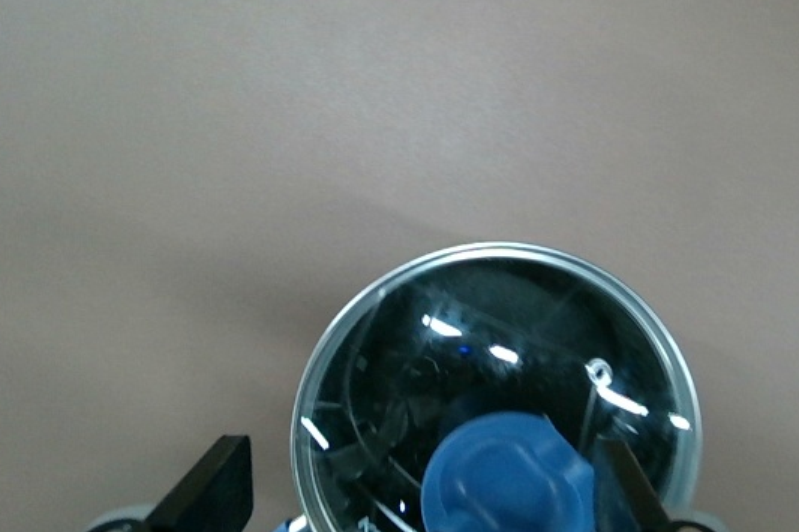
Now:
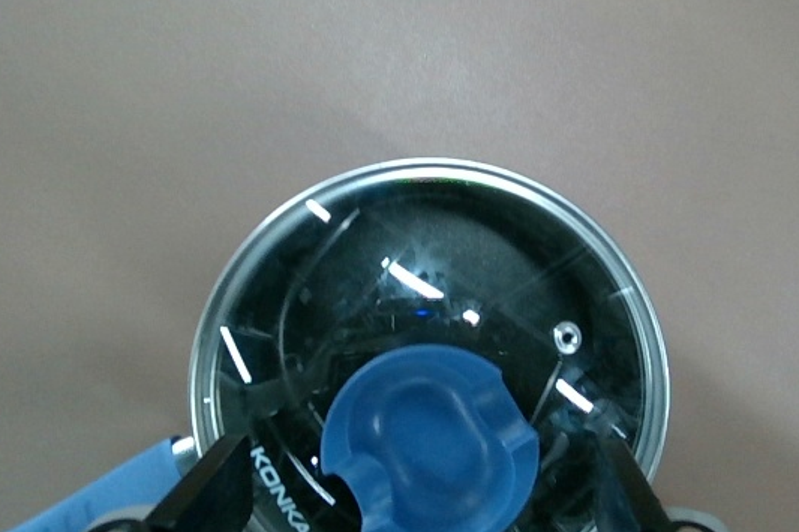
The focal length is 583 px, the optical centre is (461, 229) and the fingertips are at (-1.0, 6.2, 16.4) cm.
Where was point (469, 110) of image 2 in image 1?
[468, 173]
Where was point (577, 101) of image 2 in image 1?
[561, 142]
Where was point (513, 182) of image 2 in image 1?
[524, 250]
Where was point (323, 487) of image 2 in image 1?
[414, 530]
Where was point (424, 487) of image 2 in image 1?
[511, 527]
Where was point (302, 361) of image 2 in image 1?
[374, 424]
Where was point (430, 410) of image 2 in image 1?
[501, 465]
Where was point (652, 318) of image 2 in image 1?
[669, 334]
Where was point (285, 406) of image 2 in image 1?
[370, 468]
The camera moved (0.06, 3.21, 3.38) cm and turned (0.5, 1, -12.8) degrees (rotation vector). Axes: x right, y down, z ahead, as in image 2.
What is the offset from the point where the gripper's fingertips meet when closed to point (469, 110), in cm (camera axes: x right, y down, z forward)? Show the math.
In image 1: (468, 173)
Lens distortion: small
Without the rotation = (468, 173) rotated by (-0.5, -1, 12.8) degrees = (470, 180)
Parallax in y = 180 - 110 = 70 px
Pixels from centre = 180 - 229 = -49 px
Depth = (focal length * move down - pixels from centre * move ahead) / parallax = (583 * 3.21 - (-49) * 3.38) / 70 = (1871.43 - (-165.62)) / 70 = 2037.05 / 70 = 29.1 cm
Right of the camera = (x - centre x) * depth / focal length = (469 - 461) * 29.1 / 583 = 0.4 cm
Down from the camera = (y - centre y) * depth / focal length = (110 - 229) * 29.1 / 583 = -5.9 cm
From the fingertips = (right, down, depth) - fingertips = (0.4, -5.9, 29.1) - (-1.0, 6.2, 16.4) = (1.4, -12.1, 12.7) cm
Would closing now pinch that exact spot? no
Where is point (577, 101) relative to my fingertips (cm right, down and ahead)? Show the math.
In image 1: (561, 142)
Lens distortion: small
Without the rotation = (561, 142) rotated by (-0.5, -1, 12.8) degrees = (567, 170)
Parallax in y = 170 - 101 = 69 px
Pixels from centre = 170 - 229 = -59 px
Depth = (focal length * move down - pixels from centre * move ahead) / parallax = (583 * 3.21 - (-59) * 3.38) / 69 = (1871.43 - (-199.42)) / 69 = 2070.85 / 69 = 30.0 cm
Right of the camera = (x - centre x) * depth / focal length = (577 - 461) * 30.0 / 583 = 6.0 cm
Down from the camera = (y - centre y) * depth / focal length = (101 - 229) * 30.0 / 583 = -6.6 cm
From the fingertips = (right, down, depth) - fingertips = (6.0, -6.6, 30.0) - (-1.0, 6.2, 16.4) = (7.0, -12.8, 13.6) cm
Would closing now pinch that exact spot? no
